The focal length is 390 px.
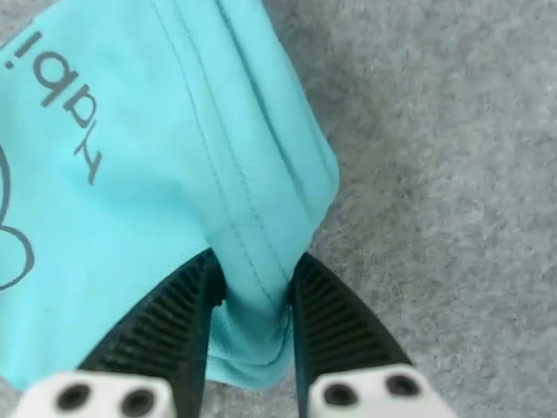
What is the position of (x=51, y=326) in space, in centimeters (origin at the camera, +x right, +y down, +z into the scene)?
(-8.6, 4.8, 15.4)

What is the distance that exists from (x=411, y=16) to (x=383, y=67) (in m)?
0.023

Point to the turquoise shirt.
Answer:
(157,131)

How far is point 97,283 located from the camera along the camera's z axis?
0.500 ft

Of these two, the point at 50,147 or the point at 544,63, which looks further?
the point at 544,63

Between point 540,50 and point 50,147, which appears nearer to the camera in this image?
point 50,147

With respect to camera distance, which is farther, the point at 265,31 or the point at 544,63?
the point at 544,63

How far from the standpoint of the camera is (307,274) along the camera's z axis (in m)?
0.118

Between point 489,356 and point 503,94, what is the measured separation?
0.120 m

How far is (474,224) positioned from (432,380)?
77 millimetres

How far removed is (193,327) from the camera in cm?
9.5

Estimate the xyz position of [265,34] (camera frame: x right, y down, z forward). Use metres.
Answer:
(-0.003, -0.054, 0.126)

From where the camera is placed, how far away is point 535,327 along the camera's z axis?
18.7 cm

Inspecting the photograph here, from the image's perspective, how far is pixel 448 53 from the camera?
6.56 inches

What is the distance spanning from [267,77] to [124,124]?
55 millimetres

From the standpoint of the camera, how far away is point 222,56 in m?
0.125

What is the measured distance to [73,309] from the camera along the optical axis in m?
0.153

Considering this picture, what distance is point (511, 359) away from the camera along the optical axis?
189 mm
